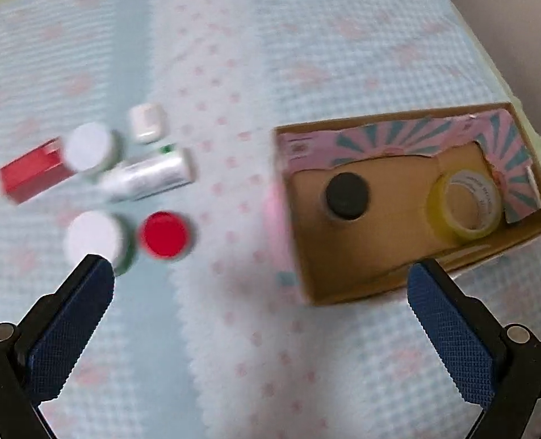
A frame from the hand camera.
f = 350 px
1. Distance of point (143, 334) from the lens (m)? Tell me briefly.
From the viewpoint of this photo, point (143, 334) is 0.360m away.
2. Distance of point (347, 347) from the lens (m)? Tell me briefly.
From the viewpoint of this photo, point (347, 347) is 0.363m away.
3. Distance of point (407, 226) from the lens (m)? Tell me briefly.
From the viewpoint of this photo, point (407, 226) is 0.400m away.
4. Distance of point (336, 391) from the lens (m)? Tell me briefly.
From the viewpoint of this photo, point (336, 391) is 0.348m away.
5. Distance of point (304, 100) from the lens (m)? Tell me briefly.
From the viewpoint of this photo, point (304, 100) is 0.445m away.
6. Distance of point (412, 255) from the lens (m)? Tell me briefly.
From the viewpoint of this photo, point (412, 255) is 0.391m away.
